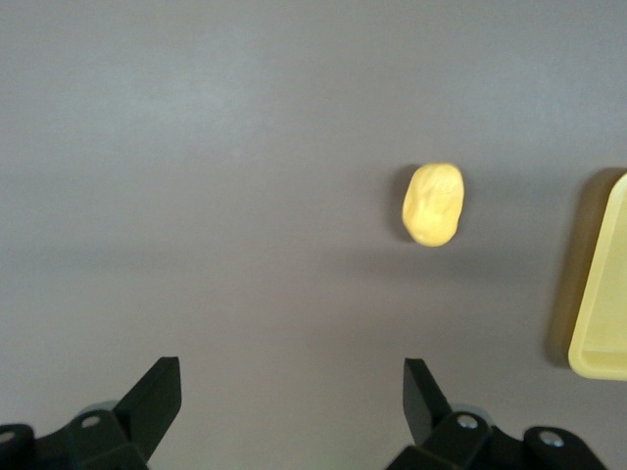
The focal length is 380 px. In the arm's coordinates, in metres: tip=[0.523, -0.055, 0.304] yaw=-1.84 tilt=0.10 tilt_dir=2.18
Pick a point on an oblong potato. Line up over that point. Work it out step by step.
Oblong potato: pixel (434, 204)
Where the gripper would land: (323, 251)
Error right in the image ≈ 0.114 m
Error up in the image ≈ 0.058 m
Image right, in the arm's axes = (cos(yaw), sin(yaw)) = (cos(-1.84), sin(-1.84)) = (-0.266, -0.964)
Image up, in the arm's axes = (-sin(yaw), cos(yaw)) = (0.964, -0.266)
Move = error right * image right + error up * image up = 0.114 * (-0.266, -0.964) + 0.058 * (0.964, -0.266) = (0.026, -0.125) m
Goal = tip + move = (0.523, -0.055) + (0.026, -0.125) = (0.549, -0.180) m
Distance to move = sqrt(0.026^2 + (-0.125)^2) = 0.128 m
Lined up before moving (within 0.02 m)? 0.128 >= 0.02, so no
